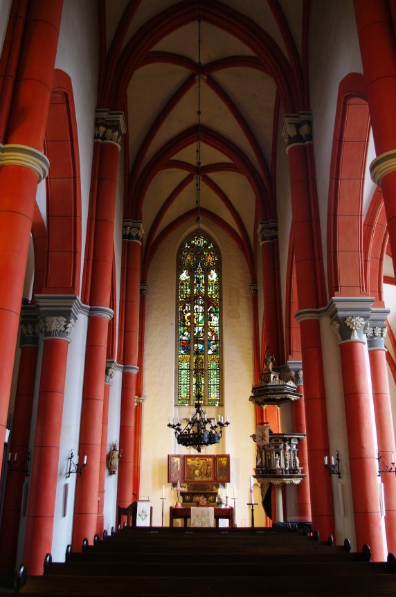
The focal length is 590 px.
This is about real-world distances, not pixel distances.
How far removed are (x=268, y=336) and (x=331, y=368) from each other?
6.10 meters

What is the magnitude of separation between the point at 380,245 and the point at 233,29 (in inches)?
259

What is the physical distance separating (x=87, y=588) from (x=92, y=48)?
10.8m

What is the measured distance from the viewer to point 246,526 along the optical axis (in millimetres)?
21353

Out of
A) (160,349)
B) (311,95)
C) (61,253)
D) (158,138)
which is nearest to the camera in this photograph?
(61,253)

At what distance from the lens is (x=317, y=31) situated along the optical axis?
12451 millimetres

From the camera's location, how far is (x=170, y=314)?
964 inches

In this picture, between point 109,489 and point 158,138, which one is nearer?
point 109,489

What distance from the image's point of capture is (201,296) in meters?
25.0

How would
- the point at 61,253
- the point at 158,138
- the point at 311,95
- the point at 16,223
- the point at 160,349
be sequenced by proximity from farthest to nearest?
1. the point at 160,349
2. the point at 158,138
3. the point at 311,95
4. the point at 61,253
5. the point at 16,223

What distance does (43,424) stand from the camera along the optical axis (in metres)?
9.82

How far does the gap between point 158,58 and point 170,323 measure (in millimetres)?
11211

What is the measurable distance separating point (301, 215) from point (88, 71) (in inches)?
212

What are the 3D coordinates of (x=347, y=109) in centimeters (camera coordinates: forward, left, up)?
(1068, -272, 343)

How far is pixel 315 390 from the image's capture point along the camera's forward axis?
11371 millimetres

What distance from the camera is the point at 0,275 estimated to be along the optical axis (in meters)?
6.33

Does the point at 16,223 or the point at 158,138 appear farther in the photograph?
the point at 158,138

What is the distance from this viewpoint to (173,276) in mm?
25098

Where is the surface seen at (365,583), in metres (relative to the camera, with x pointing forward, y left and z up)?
(6.01, -1.67, -2.85)

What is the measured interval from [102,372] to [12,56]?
6.14 meters

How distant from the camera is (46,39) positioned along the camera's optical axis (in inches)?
299

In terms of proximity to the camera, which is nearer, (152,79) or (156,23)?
(156,23)

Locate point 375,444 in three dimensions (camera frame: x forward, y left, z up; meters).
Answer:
(10.26, -3.05, -2.51)
